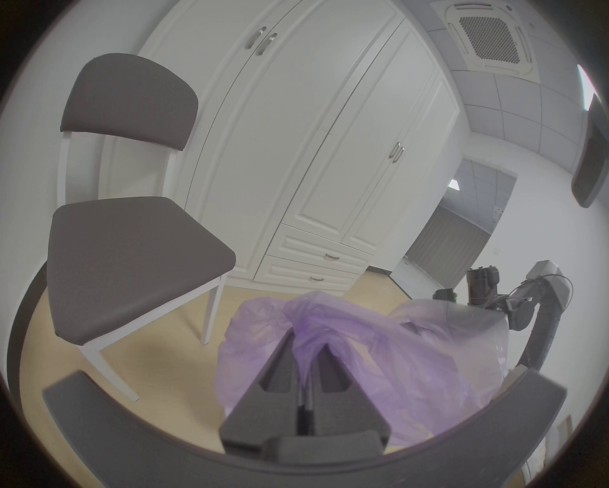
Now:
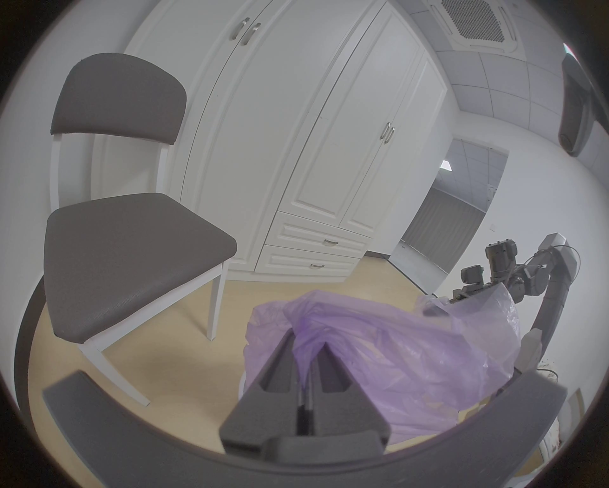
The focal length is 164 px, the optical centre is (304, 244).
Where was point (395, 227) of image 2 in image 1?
[398, 243]
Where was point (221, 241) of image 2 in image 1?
[223, 255]
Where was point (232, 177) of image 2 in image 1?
[238, 187]
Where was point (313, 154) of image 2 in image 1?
[320, 170]
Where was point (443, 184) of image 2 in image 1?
[450, 203]
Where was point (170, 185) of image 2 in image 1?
[176, 189]
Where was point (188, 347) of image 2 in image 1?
[182, 349]
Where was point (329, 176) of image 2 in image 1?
[335, 192]
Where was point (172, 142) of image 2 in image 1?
[181, 148]
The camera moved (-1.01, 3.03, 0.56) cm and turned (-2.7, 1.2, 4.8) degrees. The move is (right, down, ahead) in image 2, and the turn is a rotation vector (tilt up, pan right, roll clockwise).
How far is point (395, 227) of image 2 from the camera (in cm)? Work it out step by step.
In image 1: (398, 243)
Lens distortion: too large to triangulate
Depth by eye ≈ 226.6 cm
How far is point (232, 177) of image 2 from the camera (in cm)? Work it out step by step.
In image 1: (238, 187)
Lens distortion: too large to triangulate
Depth by eye ≈ 56.4 cm
